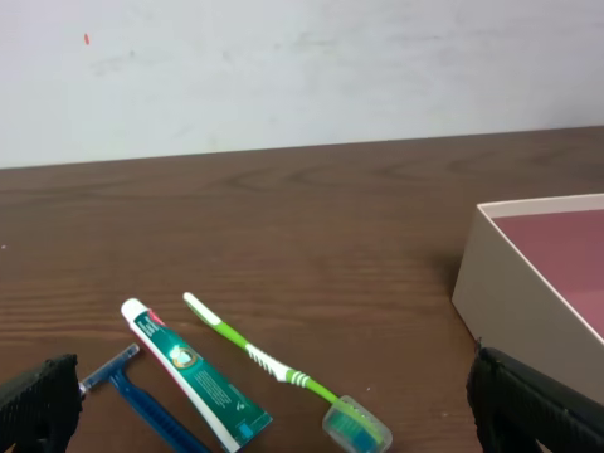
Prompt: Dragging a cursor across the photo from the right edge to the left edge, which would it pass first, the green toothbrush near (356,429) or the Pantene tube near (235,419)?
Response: the green toothbrush

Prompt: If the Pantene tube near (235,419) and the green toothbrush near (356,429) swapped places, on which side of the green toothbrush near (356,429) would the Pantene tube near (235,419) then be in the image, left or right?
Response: right

